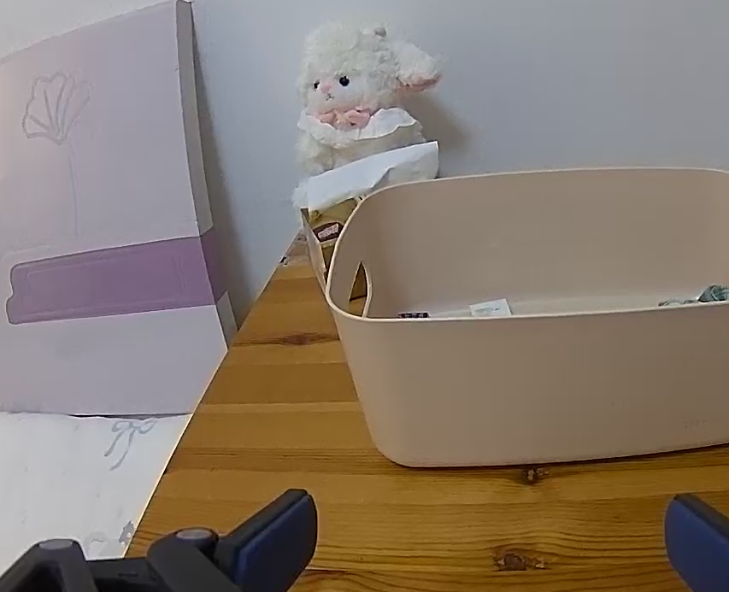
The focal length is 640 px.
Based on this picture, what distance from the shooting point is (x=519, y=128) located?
745mm

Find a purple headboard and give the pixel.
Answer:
[6,234]

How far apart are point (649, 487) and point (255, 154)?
65.2 cm

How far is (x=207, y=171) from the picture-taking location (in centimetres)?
84.3

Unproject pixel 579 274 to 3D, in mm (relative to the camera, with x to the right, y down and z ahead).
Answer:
(171, -19, 492)

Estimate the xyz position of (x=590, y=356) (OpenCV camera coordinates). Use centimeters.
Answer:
(11.1, 3.0, 30.2)

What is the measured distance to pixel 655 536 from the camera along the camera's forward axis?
11.79 inches

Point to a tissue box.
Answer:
(331, 217)

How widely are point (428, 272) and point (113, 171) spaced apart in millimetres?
488

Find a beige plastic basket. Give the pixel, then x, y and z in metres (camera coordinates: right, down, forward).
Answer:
[579,371], at (0.108, 0.038, 0.308)

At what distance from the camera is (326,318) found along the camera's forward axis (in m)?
0.565

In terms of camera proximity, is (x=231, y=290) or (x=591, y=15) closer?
(x=591, y=15)

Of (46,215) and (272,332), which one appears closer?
(272,332)

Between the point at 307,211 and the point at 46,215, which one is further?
the point at 46,215

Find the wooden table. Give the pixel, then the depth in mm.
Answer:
(493, 552), 318 mm

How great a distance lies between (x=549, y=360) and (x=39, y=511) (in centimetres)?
79.1

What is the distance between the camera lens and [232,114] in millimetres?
799

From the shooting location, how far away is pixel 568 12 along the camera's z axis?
2.178ft

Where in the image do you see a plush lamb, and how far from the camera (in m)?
[356,106], 0.657 m

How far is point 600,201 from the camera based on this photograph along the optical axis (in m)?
0.463

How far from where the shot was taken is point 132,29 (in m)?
0.719

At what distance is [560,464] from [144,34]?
68.5cm
